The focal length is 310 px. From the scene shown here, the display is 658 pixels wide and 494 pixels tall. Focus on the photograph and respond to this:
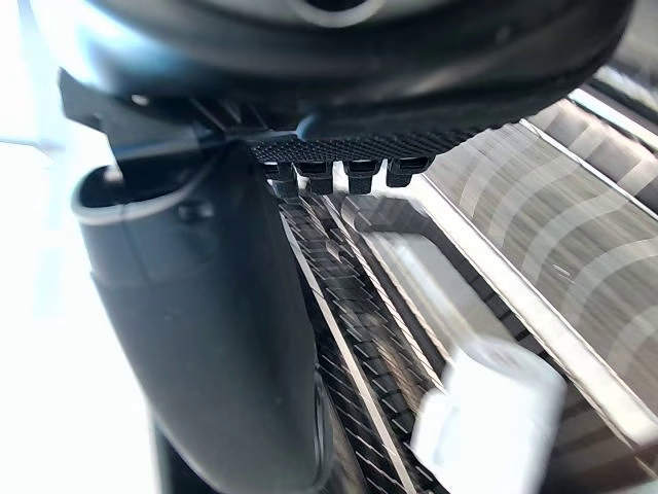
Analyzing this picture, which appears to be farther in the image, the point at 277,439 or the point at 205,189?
the point at 277,439

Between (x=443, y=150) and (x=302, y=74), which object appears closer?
(x=302, y=74)

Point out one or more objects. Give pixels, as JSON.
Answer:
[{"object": "cup", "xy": [491, 415]}]

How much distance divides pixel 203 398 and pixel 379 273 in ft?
1.51

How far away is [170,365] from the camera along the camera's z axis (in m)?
0.05

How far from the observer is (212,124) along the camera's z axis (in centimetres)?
5.0

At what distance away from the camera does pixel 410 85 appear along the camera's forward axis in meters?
0.05

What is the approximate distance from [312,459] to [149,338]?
0.05m

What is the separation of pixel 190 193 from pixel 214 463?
57 millimetres

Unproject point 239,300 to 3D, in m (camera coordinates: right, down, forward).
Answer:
(-0.016, 0.008, 0.051)

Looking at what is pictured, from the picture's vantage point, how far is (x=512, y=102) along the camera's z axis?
0.167ft

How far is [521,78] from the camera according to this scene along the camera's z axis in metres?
0.05

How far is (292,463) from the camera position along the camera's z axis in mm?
72

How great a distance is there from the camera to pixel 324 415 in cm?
8.3

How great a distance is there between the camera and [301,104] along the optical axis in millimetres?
49

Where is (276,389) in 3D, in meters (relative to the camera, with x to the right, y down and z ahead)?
(-0.011, 0.027, 0.061)

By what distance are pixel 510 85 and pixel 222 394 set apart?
70 mm
